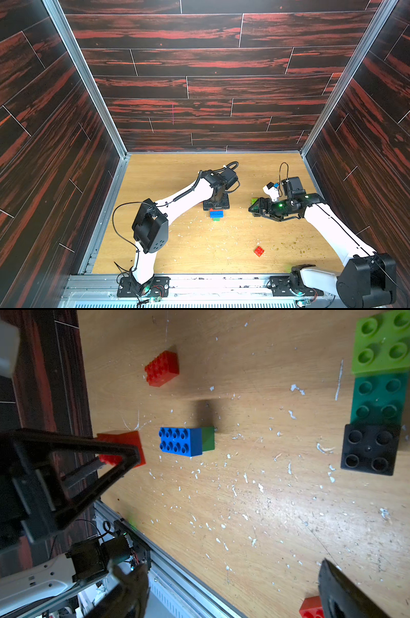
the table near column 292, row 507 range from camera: 20 centimetres.
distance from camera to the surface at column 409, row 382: 12 centimetres.
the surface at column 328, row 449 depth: 17 centimetres.
